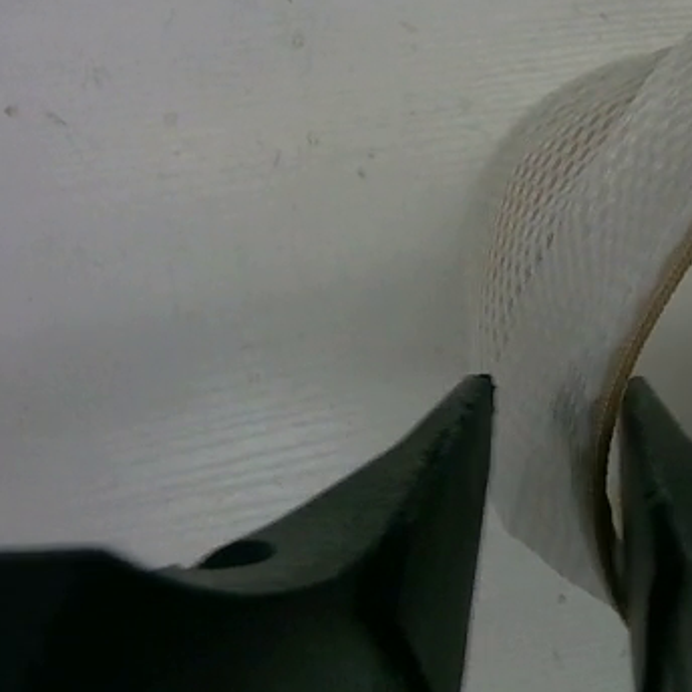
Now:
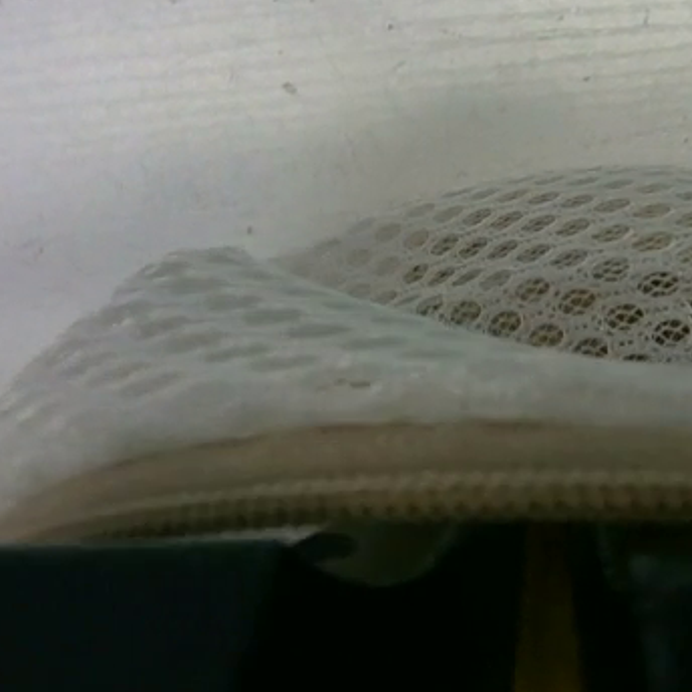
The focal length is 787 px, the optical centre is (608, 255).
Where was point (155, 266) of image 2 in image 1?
[537, 110]
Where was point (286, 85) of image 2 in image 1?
[603, 14]
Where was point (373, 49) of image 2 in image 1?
out of view
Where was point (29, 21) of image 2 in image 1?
out of view
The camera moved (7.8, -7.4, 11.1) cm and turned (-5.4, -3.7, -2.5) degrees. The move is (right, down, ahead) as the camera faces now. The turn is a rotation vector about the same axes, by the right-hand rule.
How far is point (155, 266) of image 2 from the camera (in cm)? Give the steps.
Match in image 1: (537, 110)
Lens distortion: small
Corrected for the turn = (537, 110) rotated by (5.4, 3.7, 2.5) degrees = (595, 30)
Parallax in x = 595 - 155 = 440 px
Pixels from centre = 595 - 608 = -13 px
Depth = (focal length × move right - pixels from centre × move ahead) / parallax = (787 × 7.8 - (-13) × 11.1) / 440 = (6138.6 - (-144.3)) / 440 = 6282.9 / 440 = 14.3 cm
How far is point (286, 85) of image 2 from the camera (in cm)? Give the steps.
Match in image 1: (603, 14)
Lens distortion: small
Corrected for the turn = (603, 14) rotated by (5.4, 3.7, 2.5) degrees = (667, -69)
Parallax in x = 667 - 286 = 381 px
Pixels from centre = 667 - 608 = 59 px
Depth = (focal length × move right - pixels from centre × move ahead) / parallax = (787 × 7.8 - 59 × 11.1) / 381 = (6138.6 - 654.9) / 381 = 5483.7 / 381 = 14.4 cm
